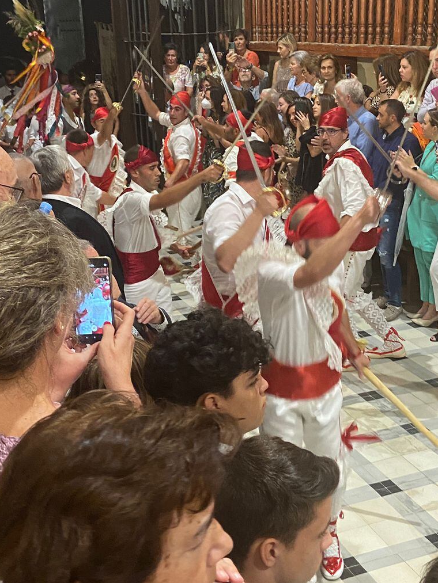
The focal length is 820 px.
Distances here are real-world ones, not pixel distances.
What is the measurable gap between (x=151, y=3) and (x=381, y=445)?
9.67 meters

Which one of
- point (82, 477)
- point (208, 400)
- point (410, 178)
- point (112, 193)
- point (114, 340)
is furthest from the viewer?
point (112, 193)

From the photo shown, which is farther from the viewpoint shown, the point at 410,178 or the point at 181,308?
the point at 181,308

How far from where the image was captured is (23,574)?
3.84ft

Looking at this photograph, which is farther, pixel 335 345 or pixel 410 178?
pixel 410 178

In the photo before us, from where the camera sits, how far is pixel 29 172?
13.5 ft

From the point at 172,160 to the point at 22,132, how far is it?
4.86ft

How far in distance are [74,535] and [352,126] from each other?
6211 mm

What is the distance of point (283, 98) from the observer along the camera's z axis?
8.10 meters

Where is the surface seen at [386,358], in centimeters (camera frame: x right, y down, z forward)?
(124, 50, 599)

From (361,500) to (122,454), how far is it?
10.7 ft

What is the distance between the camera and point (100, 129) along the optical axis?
681cm

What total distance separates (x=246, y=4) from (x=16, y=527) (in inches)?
505

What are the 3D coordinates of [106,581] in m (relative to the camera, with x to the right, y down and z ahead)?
(-0.15, 0.40, 1.15)

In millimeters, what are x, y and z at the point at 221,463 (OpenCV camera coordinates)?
(5, 273, 1314)

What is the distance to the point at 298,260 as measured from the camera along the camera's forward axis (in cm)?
351

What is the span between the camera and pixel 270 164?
4.45 m

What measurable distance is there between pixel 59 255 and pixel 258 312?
6.96 feet

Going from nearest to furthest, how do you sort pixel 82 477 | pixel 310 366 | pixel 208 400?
1. pixel 82 477
2. pixel 208 400
3. pixel 310 366

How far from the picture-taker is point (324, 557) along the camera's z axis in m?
3.59

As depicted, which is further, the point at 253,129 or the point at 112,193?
the point at 112,193

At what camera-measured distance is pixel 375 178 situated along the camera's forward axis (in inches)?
262

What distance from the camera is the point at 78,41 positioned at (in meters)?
16.7
